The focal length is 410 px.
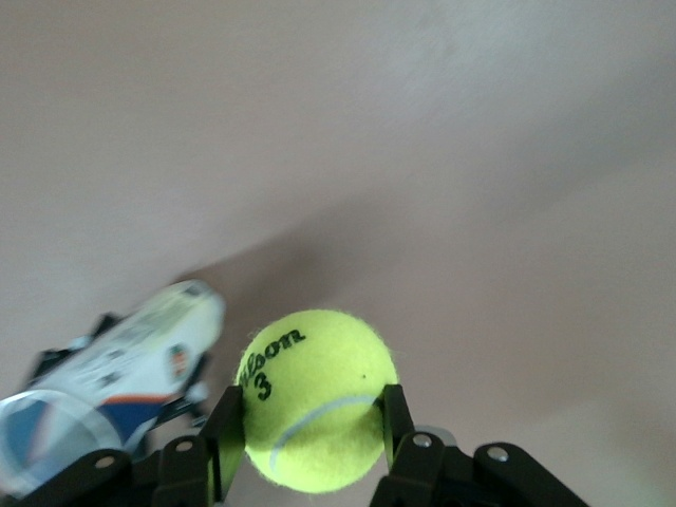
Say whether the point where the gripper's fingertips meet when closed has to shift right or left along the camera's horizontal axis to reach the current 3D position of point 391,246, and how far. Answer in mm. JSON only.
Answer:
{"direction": "right", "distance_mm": 61}

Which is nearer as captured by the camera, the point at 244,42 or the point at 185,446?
the point at 185,446

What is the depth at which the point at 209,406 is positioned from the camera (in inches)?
18.31

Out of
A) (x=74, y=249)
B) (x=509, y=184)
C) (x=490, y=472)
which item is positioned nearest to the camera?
(x=490, y=472)

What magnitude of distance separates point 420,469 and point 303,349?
63 mm

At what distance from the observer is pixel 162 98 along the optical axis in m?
0.38

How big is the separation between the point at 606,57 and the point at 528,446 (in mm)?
406

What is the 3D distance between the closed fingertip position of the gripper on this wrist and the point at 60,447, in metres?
0.17

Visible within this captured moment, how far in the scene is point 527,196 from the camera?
38.6 cm

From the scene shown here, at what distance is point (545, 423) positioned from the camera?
0.46m

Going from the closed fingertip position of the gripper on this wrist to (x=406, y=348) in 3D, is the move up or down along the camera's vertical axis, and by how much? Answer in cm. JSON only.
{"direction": "down", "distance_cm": 3.9}

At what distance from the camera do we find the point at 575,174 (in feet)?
1.24

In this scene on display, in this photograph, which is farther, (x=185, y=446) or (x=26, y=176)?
(x=26, y=176)

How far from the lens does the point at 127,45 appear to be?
364 mm

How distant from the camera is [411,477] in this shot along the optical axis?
9.5 centimetres

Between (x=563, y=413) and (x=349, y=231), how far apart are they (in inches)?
12.39

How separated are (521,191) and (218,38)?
0.31 meters

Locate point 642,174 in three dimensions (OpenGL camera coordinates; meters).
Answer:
(0.281, 0.075, -0.376)

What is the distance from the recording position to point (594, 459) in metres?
0.47

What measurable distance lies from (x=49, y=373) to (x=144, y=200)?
0.20m

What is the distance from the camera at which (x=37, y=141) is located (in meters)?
0.39

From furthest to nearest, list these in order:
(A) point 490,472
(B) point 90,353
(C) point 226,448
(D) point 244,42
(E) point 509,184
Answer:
(E) point 509,184
(D) point 244,42
(B) point 90,353
(C) point 226,448
(A) point 490,472

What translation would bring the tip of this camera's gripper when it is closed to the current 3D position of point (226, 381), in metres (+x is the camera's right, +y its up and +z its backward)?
(-0.117, -0.082, -0.293)

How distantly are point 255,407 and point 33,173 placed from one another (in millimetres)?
395

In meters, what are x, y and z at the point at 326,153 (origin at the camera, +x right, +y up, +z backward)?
(-0.013, 0.095, -0.384)

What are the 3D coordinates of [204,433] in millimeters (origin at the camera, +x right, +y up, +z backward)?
(-41, -53, -121)
